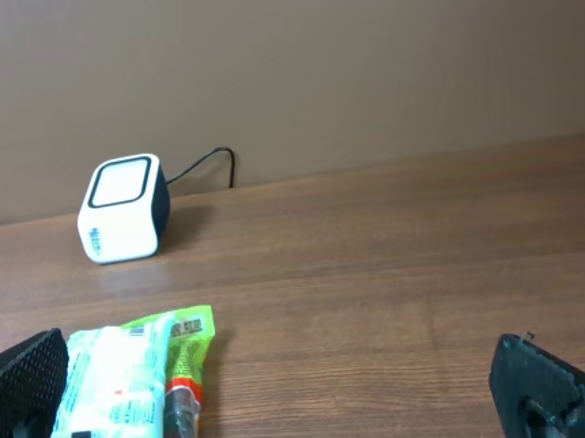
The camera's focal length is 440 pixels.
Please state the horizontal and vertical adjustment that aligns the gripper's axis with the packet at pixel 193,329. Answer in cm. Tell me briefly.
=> Go 6.8 centimeters to the left and 17.2 centimeters down.
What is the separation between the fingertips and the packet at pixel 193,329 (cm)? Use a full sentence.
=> The packet at pixel 193,329 is located 27.1 centimeters from the end effector's fingertips.
